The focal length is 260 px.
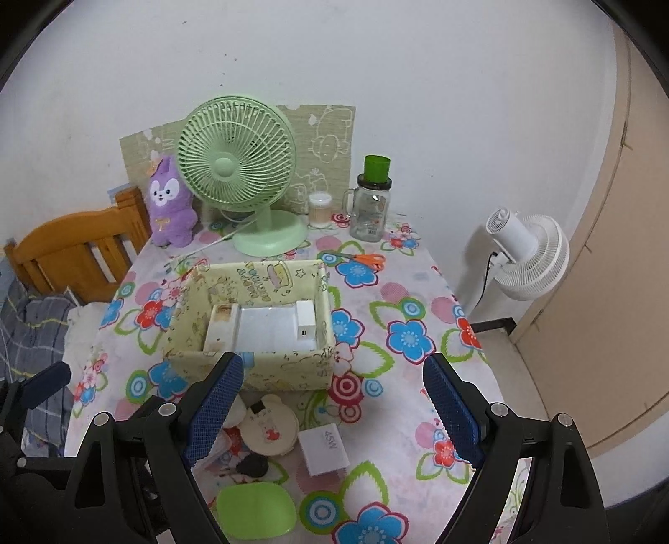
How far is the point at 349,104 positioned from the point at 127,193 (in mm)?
591

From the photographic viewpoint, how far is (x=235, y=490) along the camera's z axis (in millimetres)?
212

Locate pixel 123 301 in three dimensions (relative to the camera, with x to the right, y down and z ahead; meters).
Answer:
(-0.439, 0.031, 0.408)

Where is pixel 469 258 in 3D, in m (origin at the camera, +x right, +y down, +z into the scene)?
(0.507, -0.105, 0.856)

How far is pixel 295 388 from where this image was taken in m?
0.307

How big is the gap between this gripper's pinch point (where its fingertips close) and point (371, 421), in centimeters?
21.8

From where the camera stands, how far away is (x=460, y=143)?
1.821 ft

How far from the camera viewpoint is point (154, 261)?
502 millimetres

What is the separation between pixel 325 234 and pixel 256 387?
1.267 ft

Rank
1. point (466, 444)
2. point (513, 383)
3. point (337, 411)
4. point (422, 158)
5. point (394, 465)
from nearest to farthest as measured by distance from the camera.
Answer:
point (466, 444) → point (394, 465) → point (337, 411) → point (422, 158) → point (513, 383)

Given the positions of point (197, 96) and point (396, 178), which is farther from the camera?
point (396, 178)

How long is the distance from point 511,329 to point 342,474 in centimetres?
146.0

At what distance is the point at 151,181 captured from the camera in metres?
0.464

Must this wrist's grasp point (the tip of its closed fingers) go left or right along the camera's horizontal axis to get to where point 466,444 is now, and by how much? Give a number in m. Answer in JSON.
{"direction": "right", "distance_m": 0.043}

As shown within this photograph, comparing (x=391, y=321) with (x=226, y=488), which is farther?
(x=391, y=321)

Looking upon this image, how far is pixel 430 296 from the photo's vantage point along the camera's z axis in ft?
1.501

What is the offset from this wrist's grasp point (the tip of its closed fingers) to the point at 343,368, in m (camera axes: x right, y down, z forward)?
(0.014, 0.078, 0.221)

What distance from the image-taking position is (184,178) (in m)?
0.379

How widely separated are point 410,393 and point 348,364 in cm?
9.8

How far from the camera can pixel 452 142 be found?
55.5 cm

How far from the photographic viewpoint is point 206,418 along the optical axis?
0.073 metres

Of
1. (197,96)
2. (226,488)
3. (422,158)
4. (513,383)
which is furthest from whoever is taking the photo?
(513,383)

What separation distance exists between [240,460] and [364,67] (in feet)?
2.407

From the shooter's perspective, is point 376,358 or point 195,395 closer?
point 195,395

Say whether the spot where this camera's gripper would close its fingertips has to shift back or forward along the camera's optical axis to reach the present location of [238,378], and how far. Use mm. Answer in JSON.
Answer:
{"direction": "back", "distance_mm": 21}

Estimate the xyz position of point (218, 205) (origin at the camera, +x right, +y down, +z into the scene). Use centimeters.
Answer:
(-20.7, -14.7, 41.9)

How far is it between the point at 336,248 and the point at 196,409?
49.9 centimetres
